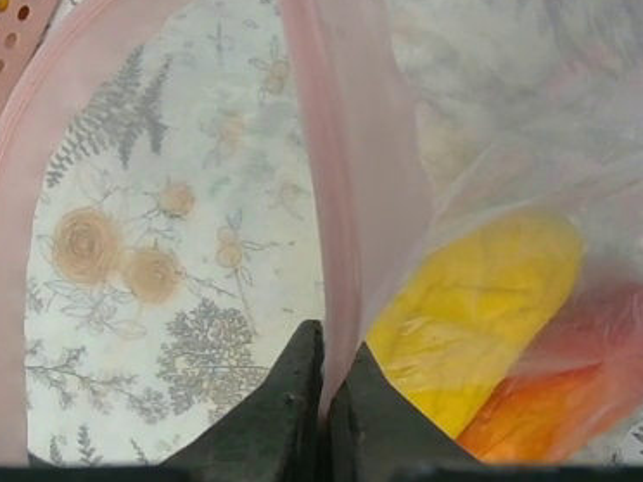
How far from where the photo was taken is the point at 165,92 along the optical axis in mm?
372

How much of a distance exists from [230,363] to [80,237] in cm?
10.4

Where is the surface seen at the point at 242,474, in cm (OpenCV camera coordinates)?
(-0.8, 2.3, 7.5)

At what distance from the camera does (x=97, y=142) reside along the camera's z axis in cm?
38.3

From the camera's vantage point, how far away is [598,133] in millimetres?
310

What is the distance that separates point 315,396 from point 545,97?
0.249m

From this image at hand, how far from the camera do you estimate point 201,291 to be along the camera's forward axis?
365 millimetres

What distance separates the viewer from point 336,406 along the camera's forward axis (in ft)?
0.328

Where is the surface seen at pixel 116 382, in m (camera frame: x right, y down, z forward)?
(-0.103, 0.072, 0.378)

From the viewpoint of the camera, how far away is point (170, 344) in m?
0.370

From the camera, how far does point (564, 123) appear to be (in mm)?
315

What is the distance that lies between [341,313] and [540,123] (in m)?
0.227

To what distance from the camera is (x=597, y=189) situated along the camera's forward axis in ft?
1.009

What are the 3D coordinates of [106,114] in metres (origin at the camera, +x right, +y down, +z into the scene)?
(-0.109, -0.064, 0.381)

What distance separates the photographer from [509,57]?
322 millimetres

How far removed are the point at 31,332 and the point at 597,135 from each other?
0.962 feet

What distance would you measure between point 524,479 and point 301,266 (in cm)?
31.9
